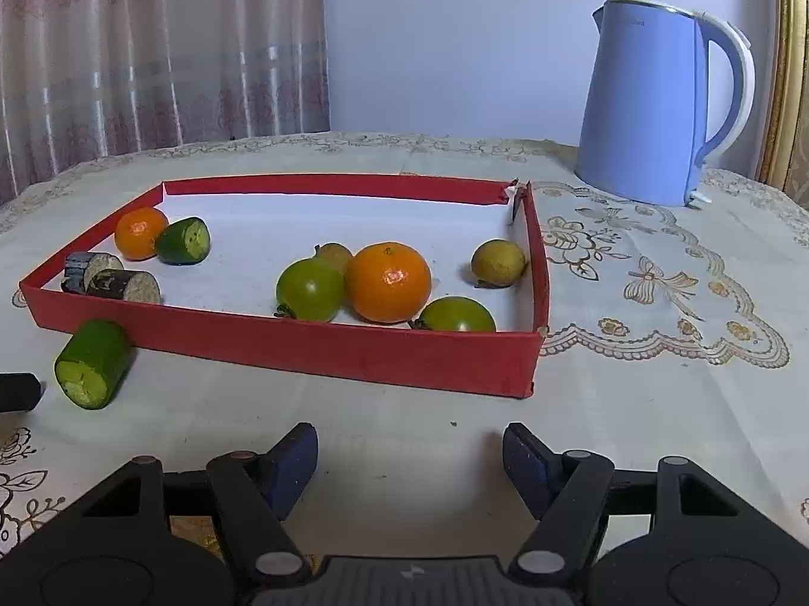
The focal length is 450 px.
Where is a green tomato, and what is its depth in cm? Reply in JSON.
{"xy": [310, 290], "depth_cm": 21.0}
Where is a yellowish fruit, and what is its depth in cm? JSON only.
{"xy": [499, 262], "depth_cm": 24.2}
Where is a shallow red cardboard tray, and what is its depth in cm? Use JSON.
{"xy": [496, 362], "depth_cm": 17.6}
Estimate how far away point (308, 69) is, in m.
1.185
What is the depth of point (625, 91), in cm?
38.7
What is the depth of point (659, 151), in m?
0.394
